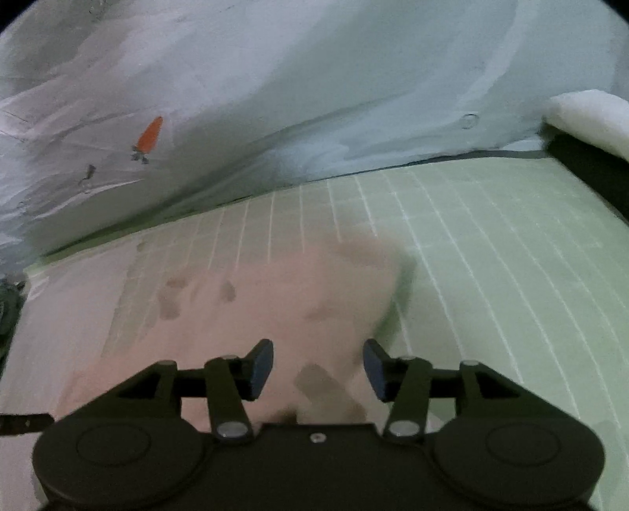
- What's the range from the camera to the carrot-print quilt located at column 315, row 98? Use a full sentence.
- The camera sees the carrot-print quilt located at column 315, row 98 at a depth of 30 centimetres.
- What's the range from the camera to point column 264, row 48? Use a full sentence.
- The camera sees point column 264, row 48 at a depth of 24 centimetres.
- What's the range from the camera to point column 195, row 488? Use a full sentence.
- The camera sees point column 195, row 488 at a depth of 3 centimetres.
- What's the range from the camera to point column 274, row 331? Use a full sentence.
- The camera sees point column 274, row 331 at a depth of 23 centimetres.
- What's the range from the camera to point column 194, row 124? Use a full sentence.
- The camera sees point column 194, row 124 at a depth of 29 centimetres.
- What's the range from the camera to point column 471, row 355? Use a full sentence.
- The camera sees point column 471, row 355 at a depth of 19 centimetres.
